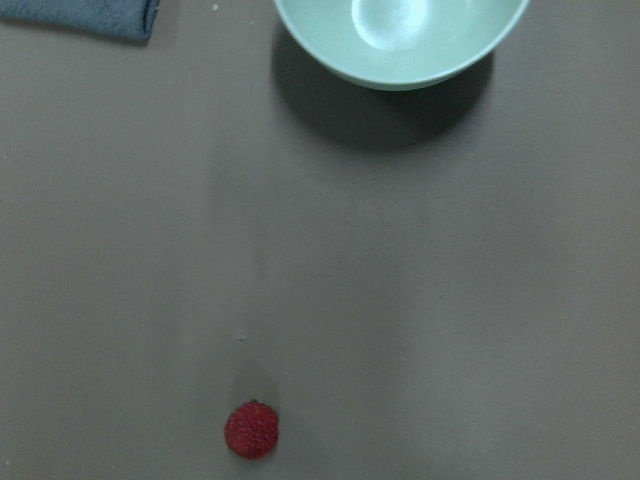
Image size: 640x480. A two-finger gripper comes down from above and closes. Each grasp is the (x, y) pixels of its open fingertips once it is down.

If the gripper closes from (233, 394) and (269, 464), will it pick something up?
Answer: Yes

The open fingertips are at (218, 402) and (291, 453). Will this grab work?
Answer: Yes

